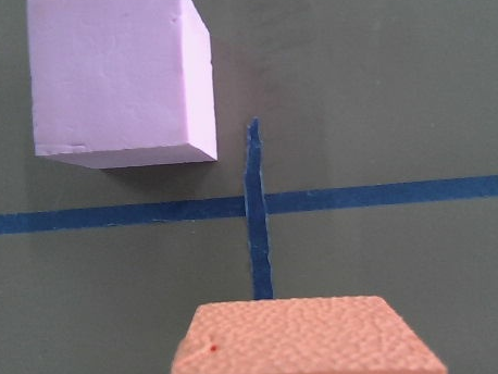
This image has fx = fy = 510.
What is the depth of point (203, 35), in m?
0.23
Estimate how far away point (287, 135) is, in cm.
24.2
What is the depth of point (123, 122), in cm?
18.8
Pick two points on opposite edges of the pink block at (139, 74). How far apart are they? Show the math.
Physical size: about 8.0 cm
Opposite edges: (30, 82), (212, 69)
Apparent size = sqrt((212 - 30)^2 + (82 - 69)^2) = 182 px
